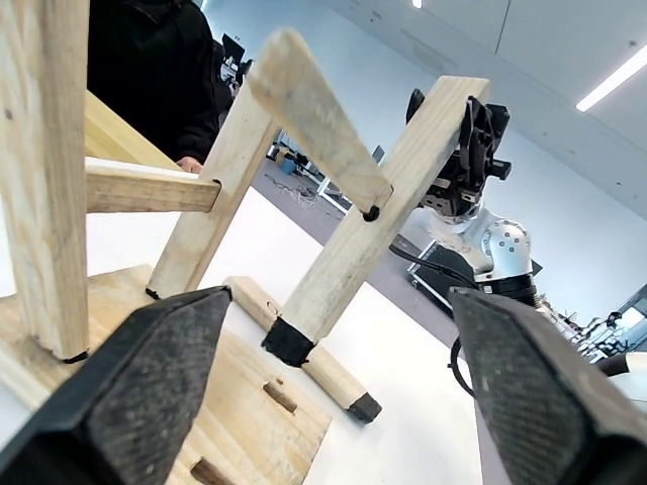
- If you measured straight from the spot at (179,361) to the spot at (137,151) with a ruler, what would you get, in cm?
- A string stretched from the spot at (179,361) to the spot at (137,151) would measure 69.0 centimetres.
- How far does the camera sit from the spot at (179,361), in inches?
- From the lens, the spot at (179,361) is about 2.7 inches away.
